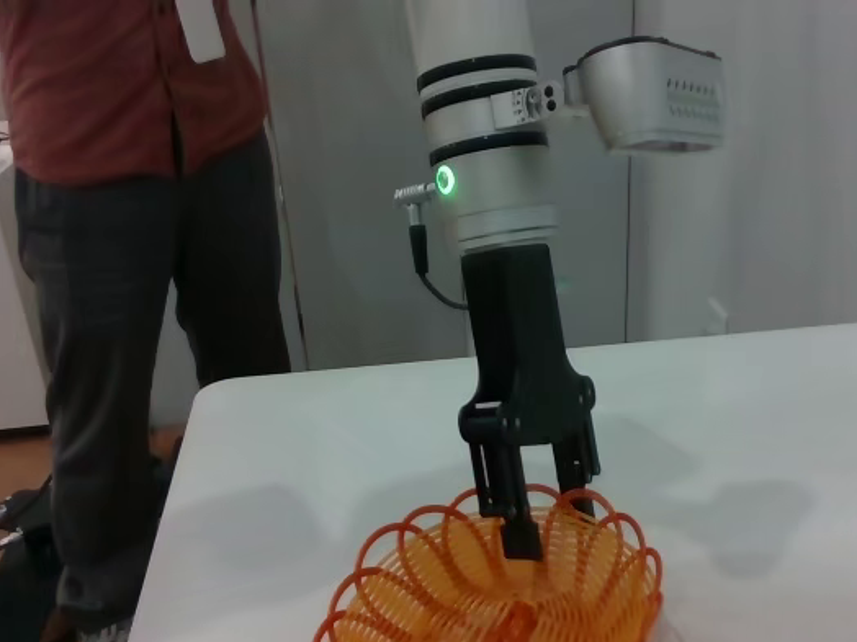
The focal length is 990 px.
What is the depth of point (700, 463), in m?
0.626
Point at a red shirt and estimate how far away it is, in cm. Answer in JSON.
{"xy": [100, 72], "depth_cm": 103.7}
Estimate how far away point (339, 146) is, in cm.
168.6
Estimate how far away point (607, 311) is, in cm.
203.5
